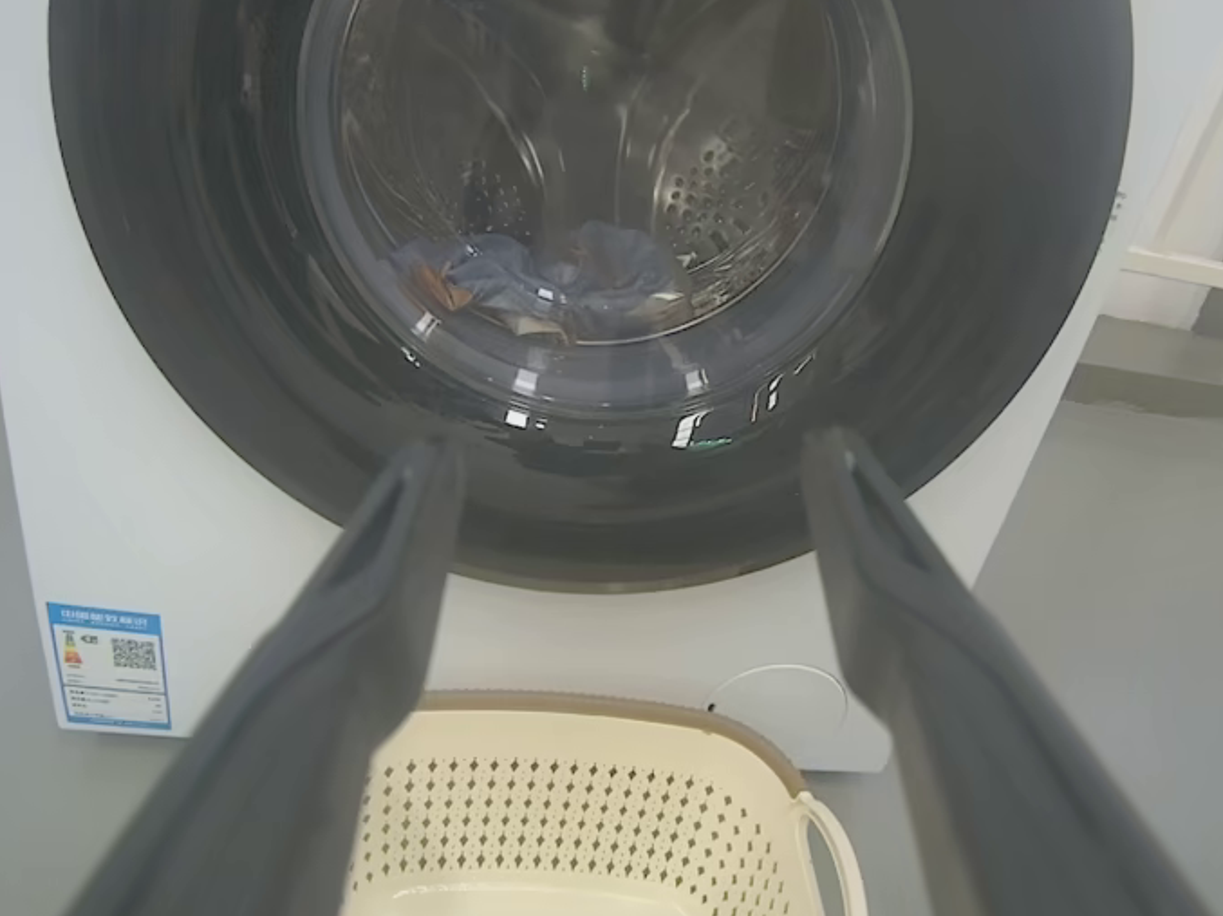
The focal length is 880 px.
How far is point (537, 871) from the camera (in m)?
0.569
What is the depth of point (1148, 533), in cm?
112.8
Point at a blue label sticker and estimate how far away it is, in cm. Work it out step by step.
Location: (105, 644)
Endpoints: (56, 669), (164, 663)
Size in the image = √((164 − 56)² + (669 − 663)²) = 108 px
Actual size ≈ 7.0 cm
Distance = focal length × actual size ÷ size in the image = 880 × 7.0 ÷ 108 = 57.0 cm
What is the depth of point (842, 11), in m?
0.401
